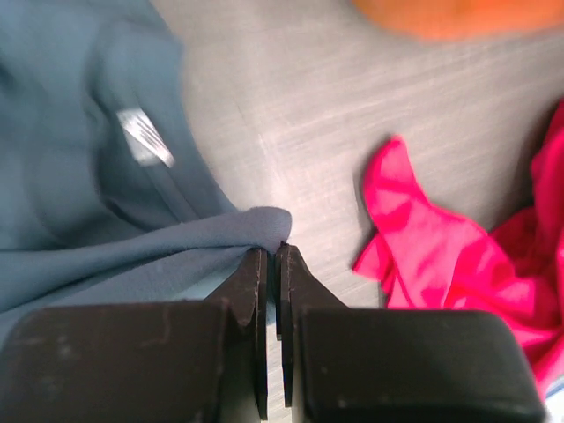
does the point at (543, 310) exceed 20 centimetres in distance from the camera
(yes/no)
Yes.
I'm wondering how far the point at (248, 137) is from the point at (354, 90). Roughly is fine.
8 centimetres.
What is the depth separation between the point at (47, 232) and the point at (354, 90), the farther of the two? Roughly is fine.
8 centimetres.
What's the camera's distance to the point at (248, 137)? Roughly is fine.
21 centimetres.
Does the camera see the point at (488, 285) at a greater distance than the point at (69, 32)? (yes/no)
Yes.
